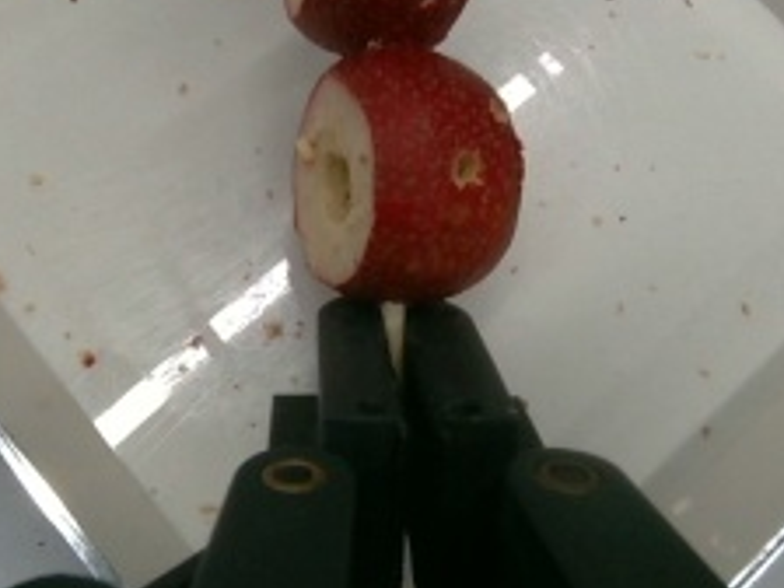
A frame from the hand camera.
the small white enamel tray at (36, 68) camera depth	12 centimeters.
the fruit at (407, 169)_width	3 centimeters.
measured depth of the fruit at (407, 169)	8 centimeters.
